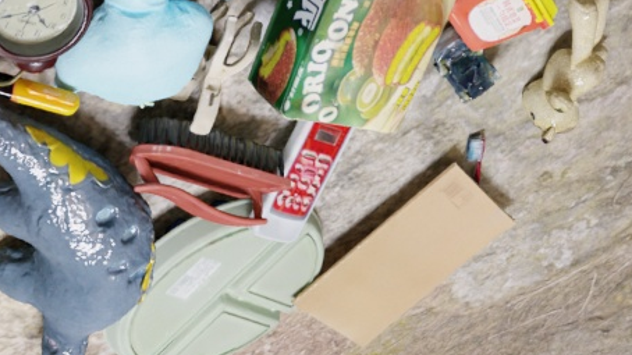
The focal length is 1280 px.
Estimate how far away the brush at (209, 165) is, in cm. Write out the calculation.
Opposite edges: (133, 136), (289, 184)
Real size across the view ≈ 13.4 cm
Size in the image = √((289 − 133)² + (184 − 136)²) = 163 px
Depth = focal length × real size / size in the image = 1280 × 13.4 / 163 = 105.2 cm
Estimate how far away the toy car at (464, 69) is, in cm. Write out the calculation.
Opposite edges: (442, 34), (486, 91)
Real size across the view ≈ 6.3 cm
Size in the image = √((486 − 442)² + (91 − 34)²) = 72 px
Depth = focal length × real size / size in the image = 1280 × 6.3 / 72 = 112.0 cm
